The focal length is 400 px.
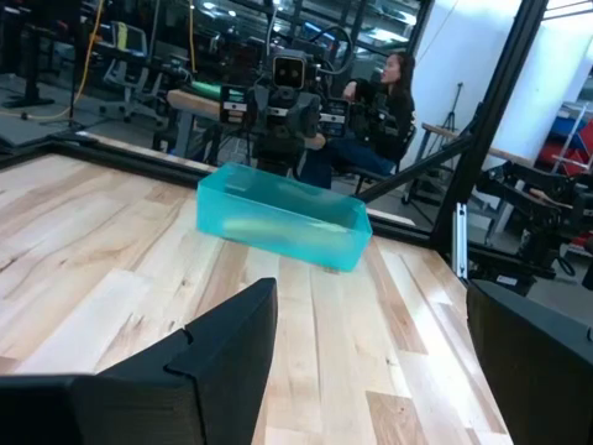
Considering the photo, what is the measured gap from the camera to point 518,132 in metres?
4.561

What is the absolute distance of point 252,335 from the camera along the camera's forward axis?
0.276 feet

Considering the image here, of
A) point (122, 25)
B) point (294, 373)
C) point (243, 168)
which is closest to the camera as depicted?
point (294, 373)

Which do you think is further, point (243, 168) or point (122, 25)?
point (122, 25)

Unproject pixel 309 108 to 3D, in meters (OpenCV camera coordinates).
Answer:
(0.019, -0.159, 0.558)

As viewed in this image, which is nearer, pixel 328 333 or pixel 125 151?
pixel 328 333

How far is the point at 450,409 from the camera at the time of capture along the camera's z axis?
0.354 meters

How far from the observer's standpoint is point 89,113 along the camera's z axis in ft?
12.625

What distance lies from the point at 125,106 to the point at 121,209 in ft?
12.689

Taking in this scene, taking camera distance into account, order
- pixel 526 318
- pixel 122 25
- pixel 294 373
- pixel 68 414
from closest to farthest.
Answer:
pixel 68 414
pixel 526 318
pixel 294 373
pixel 122 25

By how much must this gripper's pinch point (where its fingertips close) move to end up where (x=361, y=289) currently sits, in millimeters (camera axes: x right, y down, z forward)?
(67, 70, 424)

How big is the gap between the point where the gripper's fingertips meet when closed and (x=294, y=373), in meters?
0.268

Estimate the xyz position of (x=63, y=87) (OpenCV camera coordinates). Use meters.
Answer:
(-2.140, -1.251, 3.908)

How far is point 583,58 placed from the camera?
4.136 meters

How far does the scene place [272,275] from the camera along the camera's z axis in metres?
0.505

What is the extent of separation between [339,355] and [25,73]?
4.341m

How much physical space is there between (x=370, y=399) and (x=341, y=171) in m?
2.289

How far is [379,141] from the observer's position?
2.389 metres

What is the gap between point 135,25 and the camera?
3859mm

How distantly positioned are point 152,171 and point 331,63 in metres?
0.363

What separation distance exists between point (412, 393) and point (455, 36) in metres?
5.327

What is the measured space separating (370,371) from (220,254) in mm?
240

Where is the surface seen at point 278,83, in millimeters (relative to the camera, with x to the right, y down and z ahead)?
(-25, -206, 599)

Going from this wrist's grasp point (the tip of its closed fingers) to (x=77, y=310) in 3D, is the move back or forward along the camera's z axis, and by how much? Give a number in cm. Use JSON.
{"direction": "forward", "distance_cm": 24.6}

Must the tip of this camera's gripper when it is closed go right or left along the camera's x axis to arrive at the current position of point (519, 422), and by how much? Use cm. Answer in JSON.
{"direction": "right", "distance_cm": 2.5}

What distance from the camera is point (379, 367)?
38.7 centimetres

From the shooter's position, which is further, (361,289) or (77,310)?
(361,289)
